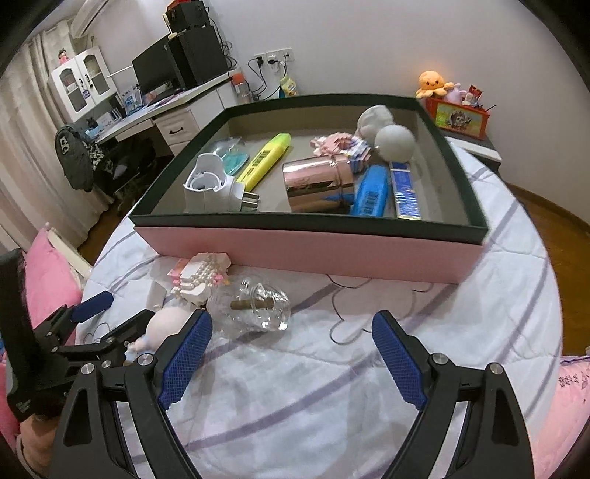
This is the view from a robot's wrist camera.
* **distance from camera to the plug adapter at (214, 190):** 7in
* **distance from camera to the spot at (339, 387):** 5in
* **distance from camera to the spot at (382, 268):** 6in
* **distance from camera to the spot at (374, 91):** 38in
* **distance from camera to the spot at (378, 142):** 8in
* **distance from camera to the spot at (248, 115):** 11in
